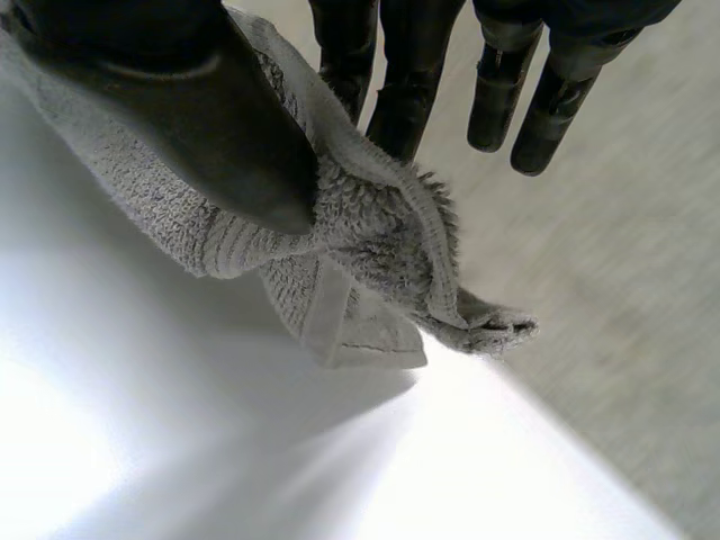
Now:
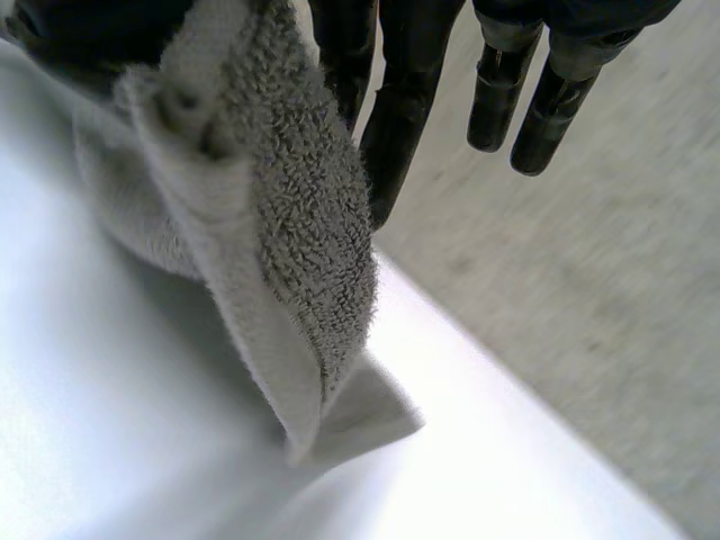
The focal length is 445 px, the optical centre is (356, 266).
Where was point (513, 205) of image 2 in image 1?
[524, 215]
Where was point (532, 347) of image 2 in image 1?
[542, 358]
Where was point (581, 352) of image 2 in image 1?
[591, 365]
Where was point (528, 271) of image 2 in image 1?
[538, 282]
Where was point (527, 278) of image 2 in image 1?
[537, 289]
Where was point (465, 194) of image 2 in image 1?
[474, 202]
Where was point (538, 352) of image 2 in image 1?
[547, 364]
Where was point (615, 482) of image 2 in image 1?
[625, 495]
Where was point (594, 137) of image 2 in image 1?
[608, 148]
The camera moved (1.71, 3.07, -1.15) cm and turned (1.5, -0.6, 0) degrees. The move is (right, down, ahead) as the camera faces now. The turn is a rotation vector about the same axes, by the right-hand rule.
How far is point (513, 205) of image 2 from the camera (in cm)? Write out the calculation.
Match in image 1: (524, 215)
Lens distortion: small
With the camera's turn undone = (524, 215) rotated by (-1.5, 0.6, 0) degrees = (529, 227)
Parallax in y = 227 − 205 = 22 px
Pixels from centre = 227 − 266 = -39 px
Depth = (focal length × move down − pixels from centre × move ahead) ÷ parallax = (445 × 3.07 − (-39) × (-1.15)) ÷ 22 = (1366.15 − 44.85) ÷ 22 = 1321.3 ÷ 22 = 60.1 cm
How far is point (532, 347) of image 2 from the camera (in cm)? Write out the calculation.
Match in image 1: (542, 358)
Lens distortion: small
With the camera's turn undone = (542, 358) rotated by (-1.5, 0.6, 0) degrees = (549, 371)
Parallax in y = 371 − 347 = 24 px
Pixels from centre = 371 − 266 = 105 px
Depth = (focal length × move down − pixels from centre × move ahead) ÷ parallax = (445 × 3.07 − 105 × (-1.15)) ÷ 24 = (1366.15 − (-120.75)) ÷ 24 = 1486.9 ÷ 24 = 62.0 cm
